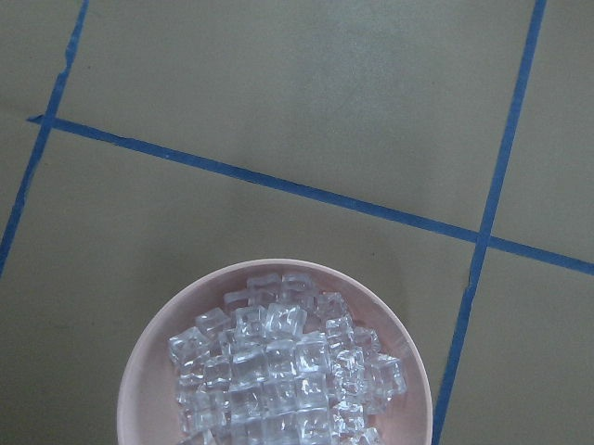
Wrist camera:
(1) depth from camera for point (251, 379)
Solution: 315 millimetres
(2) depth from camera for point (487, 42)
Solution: 394 millimetres
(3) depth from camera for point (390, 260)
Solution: 379 millimetres
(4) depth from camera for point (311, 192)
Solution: 383 millimetres
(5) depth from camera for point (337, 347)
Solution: 318 millimetres
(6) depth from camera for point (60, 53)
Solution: 393 millimetres
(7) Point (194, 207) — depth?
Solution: 382 millimetres
